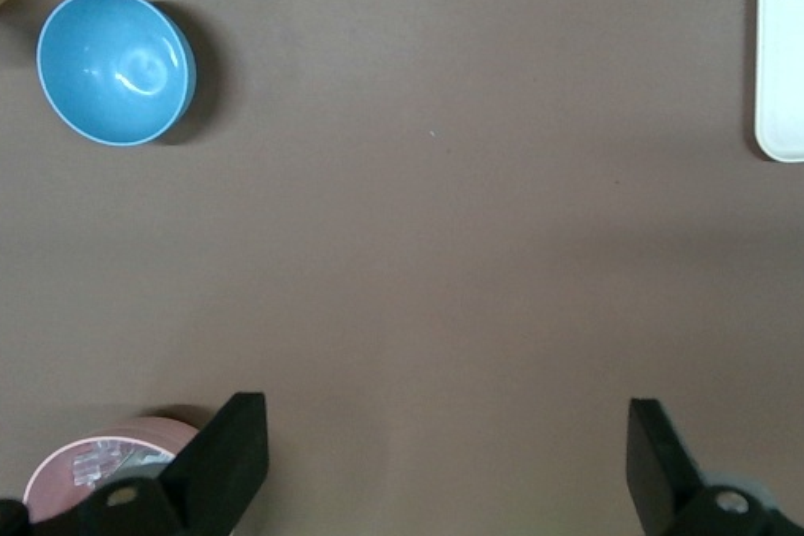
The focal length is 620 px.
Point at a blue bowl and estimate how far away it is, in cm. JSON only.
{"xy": [114, 62], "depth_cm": 57.0}
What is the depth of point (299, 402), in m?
0.650
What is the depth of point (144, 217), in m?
0.616
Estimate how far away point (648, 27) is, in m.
0.568
